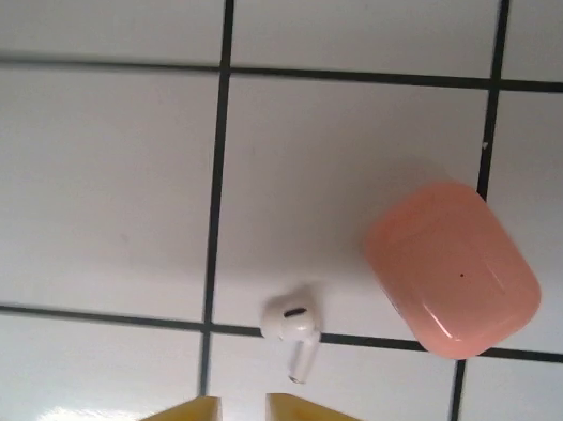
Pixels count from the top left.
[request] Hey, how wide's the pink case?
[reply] approx. 0.045 m
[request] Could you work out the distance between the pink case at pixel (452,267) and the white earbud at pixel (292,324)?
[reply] approx. 0.059 m
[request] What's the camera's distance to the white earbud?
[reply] approx. 0.161 m
